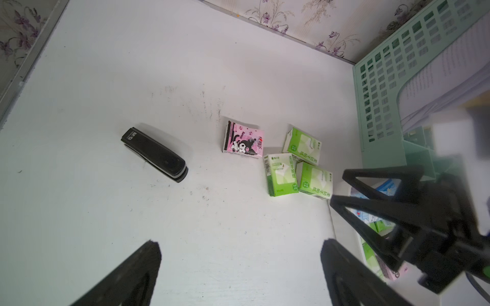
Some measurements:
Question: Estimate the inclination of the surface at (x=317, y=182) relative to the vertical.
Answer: 88 degrees

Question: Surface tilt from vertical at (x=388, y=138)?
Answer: 1 degree

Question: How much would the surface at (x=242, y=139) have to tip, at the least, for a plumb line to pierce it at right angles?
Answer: 5 degrees

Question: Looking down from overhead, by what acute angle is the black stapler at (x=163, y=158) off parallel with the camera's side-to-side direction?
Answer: 32 degrees

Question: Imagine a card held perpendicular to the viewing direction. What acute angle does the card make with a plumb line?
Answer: 66 degrees

